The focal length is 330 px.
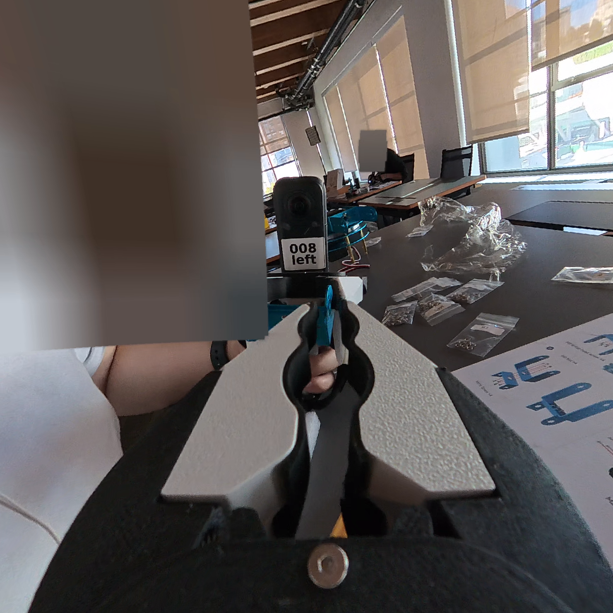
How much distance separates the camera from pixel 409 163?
4.635m

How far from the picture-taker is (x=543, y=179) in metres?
3.803

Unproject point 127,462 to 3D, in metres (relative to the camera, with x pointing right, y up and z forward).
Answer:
(-0.037, -0.033, 0.071)

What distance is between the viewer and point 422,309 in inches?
15.30

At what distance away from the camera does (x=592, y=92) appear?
3203 millimetres

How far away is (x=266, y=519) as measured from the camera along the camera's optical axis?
7.3 cm

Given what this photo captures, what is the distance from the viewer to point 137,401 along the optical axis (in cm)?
37.7

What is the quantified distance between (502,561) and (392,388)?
0.044 meters

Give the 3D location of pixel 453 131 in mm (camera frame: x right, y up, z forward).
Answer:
(2156, 2502, 4852)

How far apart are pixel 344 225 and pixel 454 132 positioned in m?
5.334

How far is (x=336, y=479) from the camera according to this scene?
0.723ft

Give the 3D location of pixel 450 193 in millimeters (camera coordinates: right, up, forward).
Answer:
(1239, 942, 2806)

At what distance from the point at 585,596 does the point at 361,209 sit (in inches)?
22.40

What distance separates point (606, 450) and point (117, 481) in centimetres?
22.7

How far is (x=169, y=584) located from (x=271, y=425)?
35 millimetres

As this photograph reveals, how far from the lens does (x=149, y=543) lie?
0.183 feet

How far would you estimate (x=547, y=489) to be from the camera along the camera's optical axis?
0.058 metres

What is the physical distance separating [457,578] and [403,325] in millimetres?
347
